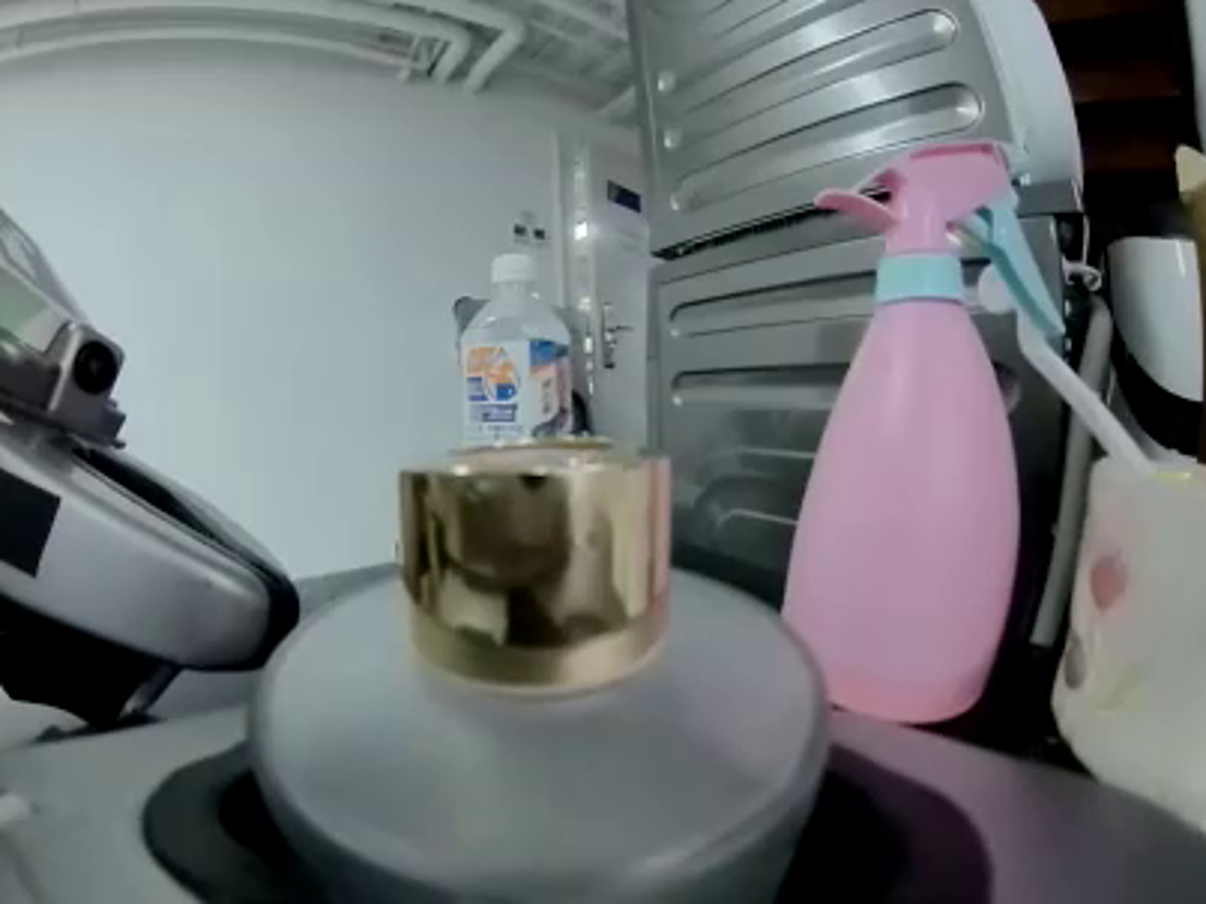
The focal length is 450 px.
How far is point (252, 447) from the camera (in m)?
1.495
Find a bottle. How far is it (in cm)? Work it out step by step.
Pixel: (513, 348)
Edges: (462, 350), (570, 350)
Size in pixels = 570 − 462 = 108 px
True size ≈ 7.0 cm
Depth = focal length × true size ÷ size in pixels = 450 × 7.0 ÷ 108 = 29.2 cm
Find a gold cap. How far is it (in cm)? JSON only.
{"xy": [534, 555], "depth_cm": 6.9}
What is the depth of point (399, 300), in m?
1.754
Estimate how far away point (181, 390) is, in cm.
133.0
